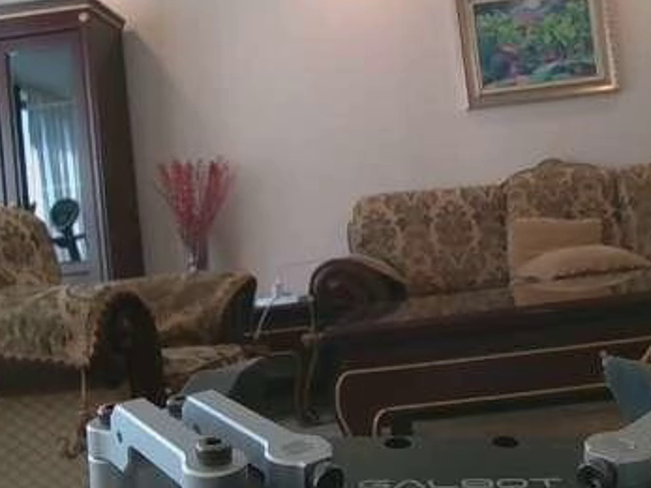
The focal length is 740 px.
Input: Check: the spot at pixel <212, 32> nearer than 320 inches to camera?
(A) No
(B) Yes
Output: B
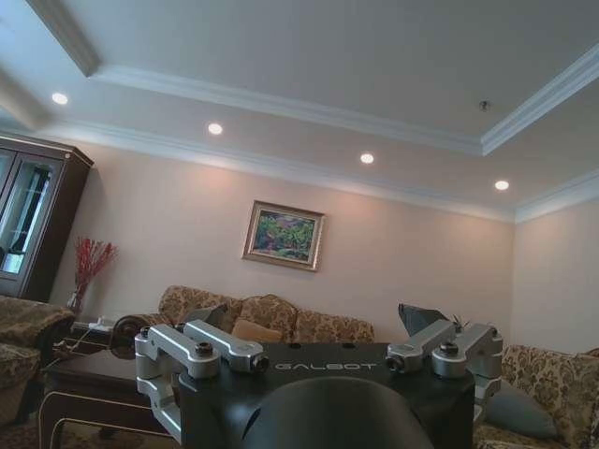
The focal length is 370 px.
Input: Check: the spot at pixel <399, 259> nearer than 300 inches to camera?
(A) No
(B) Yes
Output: B
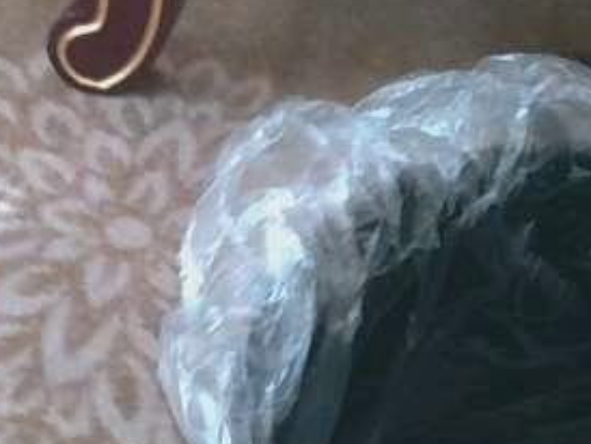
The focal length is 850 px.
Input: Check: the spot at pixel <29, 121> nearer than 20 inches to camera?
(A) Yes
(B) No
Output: B
